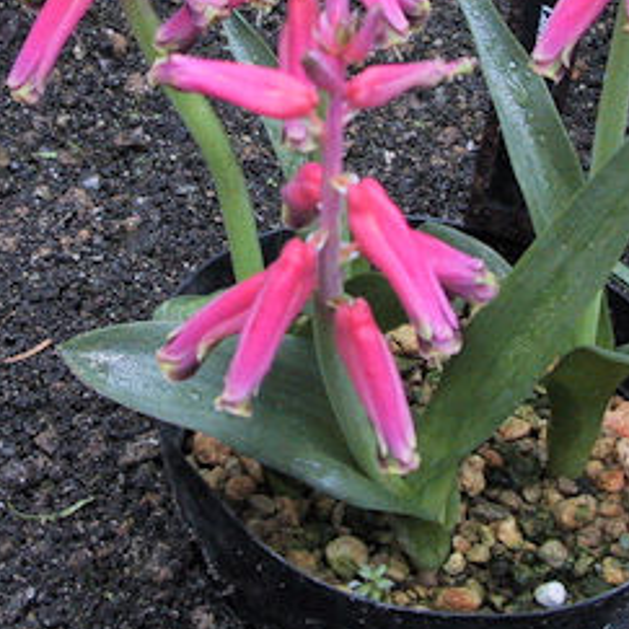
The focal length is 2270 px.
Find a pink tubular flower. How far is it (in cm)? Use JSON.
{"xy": [402, 265], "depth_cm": 55.7}
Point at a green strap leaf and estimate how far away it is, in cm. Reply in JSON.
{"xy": [557, 283], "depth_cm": 61.2}
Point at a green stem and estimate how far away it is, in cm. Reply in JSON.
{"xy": [195, 125], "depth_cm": 64.2}
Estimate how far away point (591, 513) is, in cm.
71.5
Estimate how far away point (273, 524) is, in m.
0.701
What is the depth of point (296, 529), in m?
0.700
